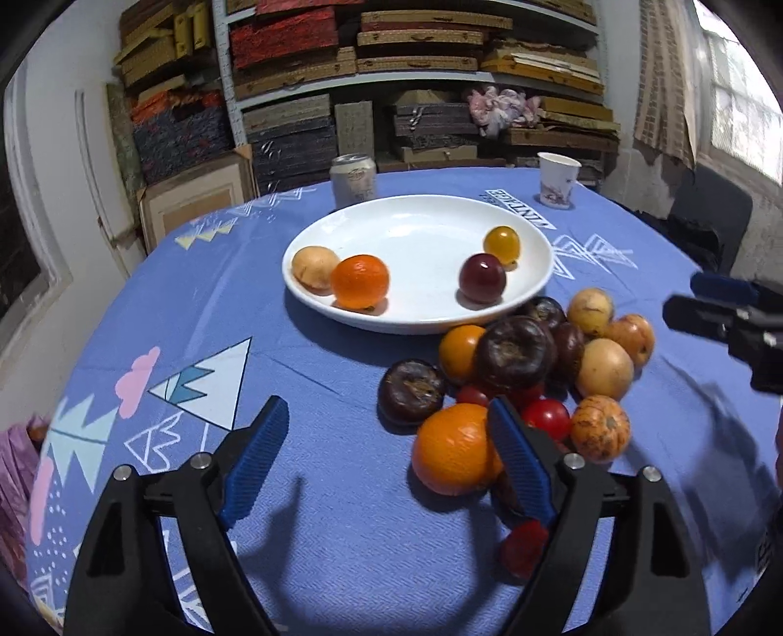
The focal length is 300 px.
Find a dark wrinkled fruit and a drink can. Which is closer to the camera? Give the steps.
Dark wrinkled fruit: at (411, 392), depth ≈ 16.5 cm
Drink can: at (352, 173), depth ≈ 37.0 cm
Depths: 16.5 < 37.0
Closer: dark wrinkled fruit
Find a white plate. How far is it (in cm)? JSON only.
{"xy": [422, 237], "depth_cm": 33.9}
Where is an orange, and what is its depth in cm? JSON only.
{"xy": [455, 458], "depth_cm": 11.4}
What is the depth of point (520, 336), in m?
0.14
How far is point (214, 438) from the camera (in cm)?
16.9
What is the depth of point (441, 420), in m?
0.13
